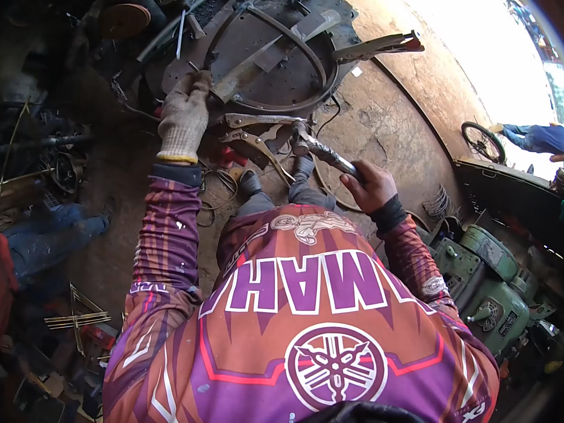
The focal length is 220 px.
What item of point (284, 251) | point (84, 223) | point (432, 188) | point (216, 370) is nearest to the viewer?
point (216, 370)

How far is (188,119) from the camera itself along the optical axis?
0.830 ft

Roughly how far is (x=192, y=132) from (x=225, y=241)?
0.272 meters

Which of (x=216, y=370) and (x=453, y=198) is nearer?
(x=216, y=370)

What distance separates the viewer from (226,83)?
25.6 cm

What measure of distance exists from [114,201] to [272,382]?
142.7 centimetres

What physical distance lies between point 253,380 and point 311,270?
0.141 metres

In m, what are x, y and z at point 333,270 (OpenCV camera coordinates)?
(0.059, 0.067, 0.236)

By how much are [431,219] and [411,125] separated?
2.598ft

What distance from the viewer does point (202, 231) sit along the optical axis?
128.2 centimetres

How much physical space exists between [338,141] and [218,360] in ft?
4.148

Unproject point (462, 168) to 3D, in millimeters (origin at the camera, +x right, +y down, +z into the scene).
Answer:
(1578, -388, 1366)

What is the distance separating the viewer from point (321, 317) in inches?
7.54

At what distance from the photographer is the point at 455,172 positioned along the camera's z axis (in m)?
1.397

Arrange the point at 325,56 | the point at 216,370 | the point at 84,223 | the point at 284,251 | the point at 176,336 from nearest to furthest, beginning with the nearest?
the point at 216,370 → the point at 176,336 → the point at 284,251 → the point at 325,56 → the point at 84,223

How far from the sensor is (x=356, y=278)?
0.734 feet

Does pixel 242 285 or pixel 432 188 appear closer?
pixel 242 285

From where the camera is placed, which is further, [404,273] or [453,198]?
[453,198]

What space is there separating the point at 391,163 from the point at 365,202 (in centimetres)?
116.5

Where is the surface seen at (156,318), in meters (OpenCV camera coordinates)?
(-0.143, 0.124, 0.197)

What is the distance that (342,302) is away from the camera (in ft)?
0.671

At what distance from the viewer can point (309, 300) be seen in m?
0.212

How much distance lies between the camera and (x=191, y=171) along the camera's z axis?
28.0cm
